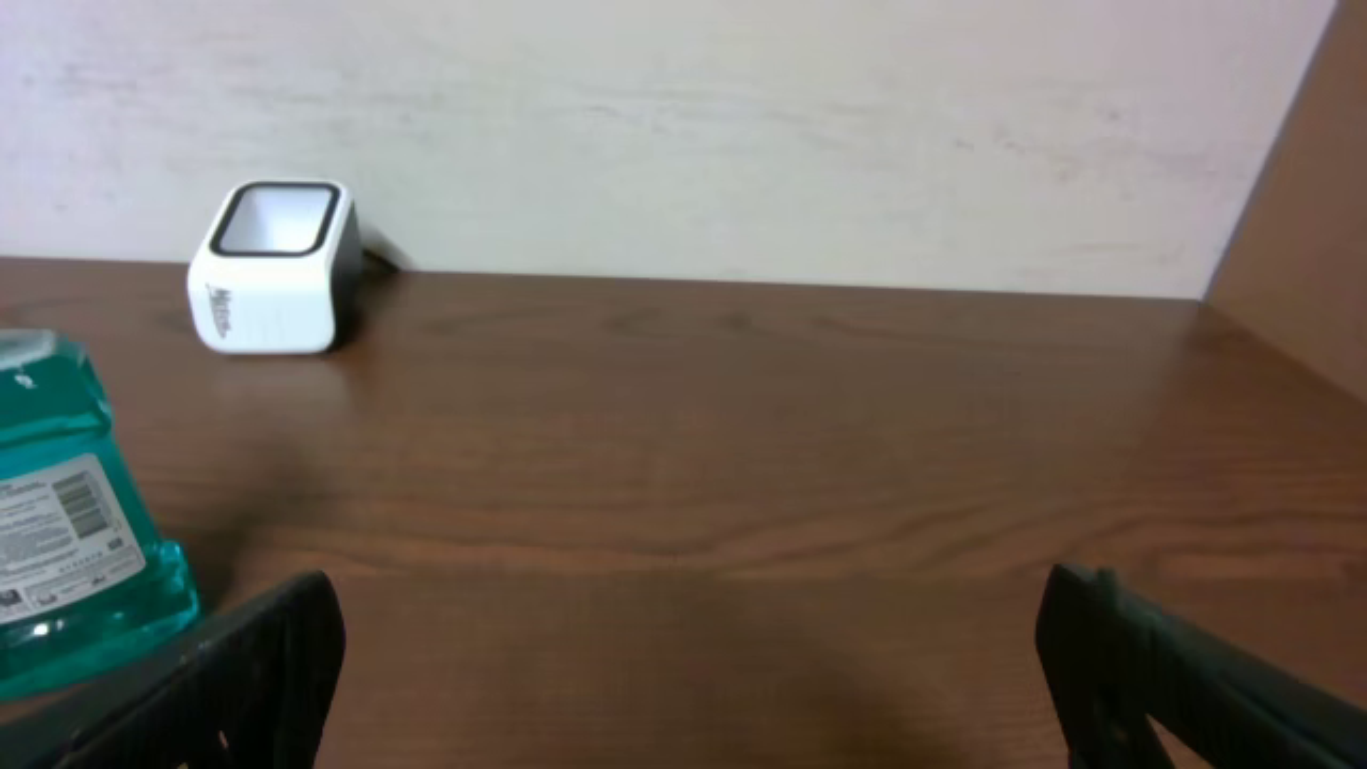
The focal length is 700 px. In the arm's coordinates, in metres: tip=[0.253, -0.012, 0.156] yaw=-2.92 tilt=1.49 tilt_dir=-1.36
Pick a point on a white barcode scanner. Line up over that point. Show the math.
White barcode scanner: at (272, 278)
Going straight down, the gripper lands: below the picture
Error right in the picture ≈ -0.258 m
Error up in the picture ≈ 0.352 m
Picture right, in the arm's axes = (cos(yaw), sin(yaw)) = (cos(-2.92), sin(-2.92)) = (-0.976, -0.220)
Picture up, in the arm's axes = (-sin(yaw), cos(yaw)) = (0.220, -0.976)
Move = error right × picture right + error up × picture up = -0.258 × (-0.976, -0.220) + 0.352 × (0.220, -0.976) = (0.329, -0.287) m
New position = tip + move = (0.253, -0.012) + (0.329, -0.287) = (0.582, -0.299) m
Length of the move = √(0.329² + (-0.287)²) = 0.437 m
Lined up already (within 0.02 m)? 0.437 ≥ 0.02, so no
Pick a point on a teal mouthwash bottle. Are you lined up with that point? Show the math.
Teal mouthwash bottle: at (97, 586)
Going straight down, the gripper lands: below the picture
Error right in the picture ≈ -0.203 m
Error up in the picture ≈ 0.111 m
Picture right, in the arm's axes = (cos(yaw), sin(yaw)) = (cos(-2.92), sin(-2.92)) = (-0.976, -0.220)
Picture up, in the arm's axes = (-sin(yaw), cos(yaw)) = (0.220, -0.976)
Move = error right × picture right + error up × picture up = -0.203 × (-0.976, -0.220) + 0.111 × (0.220, -0.976) = (0.223, -0.064) m
New position = tip + move = (0.253, -0.012) + (0.223, -0.064) = (0.476, -0.076) m
Length of the move = √(0.223² + (-0.064)²) = 0.232 m
Lined up (within 0.02 m)? 0.232 ≥ 0.02, so no
